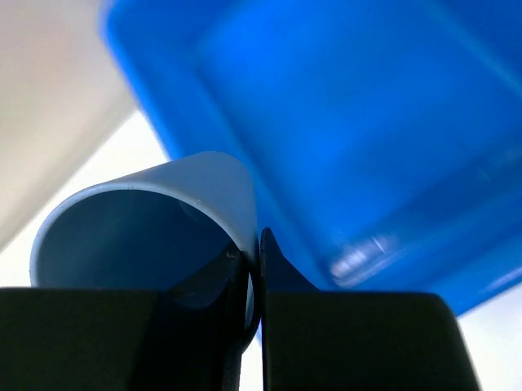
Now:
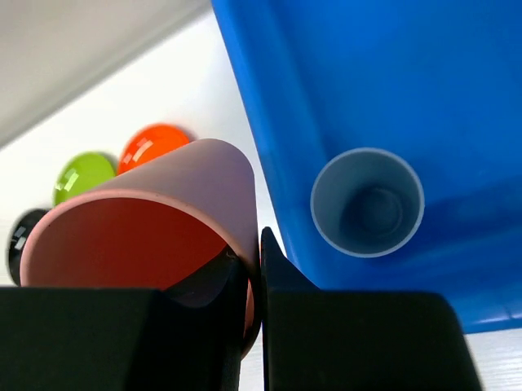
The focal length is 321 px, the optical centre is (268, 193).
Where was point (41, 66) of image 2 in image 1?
[6, 180]
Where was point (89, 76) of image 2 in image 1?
[53, 176]
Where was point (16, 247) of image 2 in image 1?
hidden
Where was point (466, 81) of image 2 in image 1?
[372, 107]
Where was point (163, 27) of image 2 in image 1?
[109, 118]
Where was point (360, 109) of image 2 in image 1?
[292, 152]
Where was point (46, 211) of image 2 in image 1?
hidden
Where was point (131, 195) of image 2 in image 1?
moved
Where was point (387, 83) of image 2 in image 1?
[308, 124]
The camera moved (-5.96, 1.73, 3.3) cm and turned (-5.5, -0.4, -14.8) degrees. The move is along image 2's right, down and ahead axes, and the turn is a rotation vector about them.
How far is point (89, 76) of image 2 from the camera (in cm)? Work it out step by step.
In image 1: (53, 176)
Lens distortion: small
Corrected for the turn = (53, 176) rotated by (5.5, 0.4, 14.8) degrees = (68, 90)
Shift in x = 68 - 89 = -21 px
Pixels from centre = 68 - 268 = -200 px
Depth = (focal length * move right - pixels from centre * move ahead) / shift = (321 * (-5.96) - (-200) * 3.3) / (-21) = (-1913.16 - (-660)) / (-21) = -1253.16 / (-21) = 59.7 cm
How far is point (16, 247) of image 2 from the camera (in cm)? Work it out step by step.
In image 1: hidden, so can't triangulate
Depth by eye: about 59.2 cm
